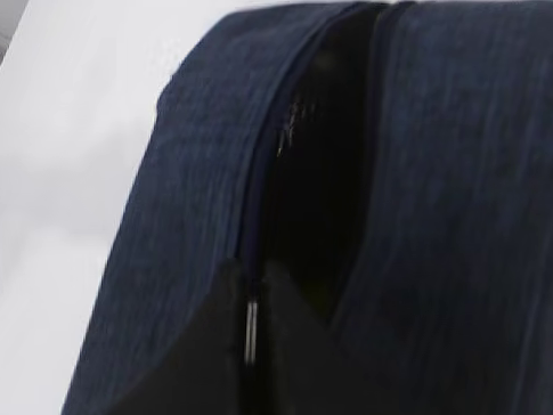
**For this image, determine the depth of the point at x=8, y=366. [meters]**
0.545 meters

**For my depth test, please say which of the point at x=339, y=400 and the point at x=71, y=176 is the farther object.**
The point at x=71, y=176

**how far away is the point at x=67, y=157 from the camera in this shot
[meters]**
0.579 meters

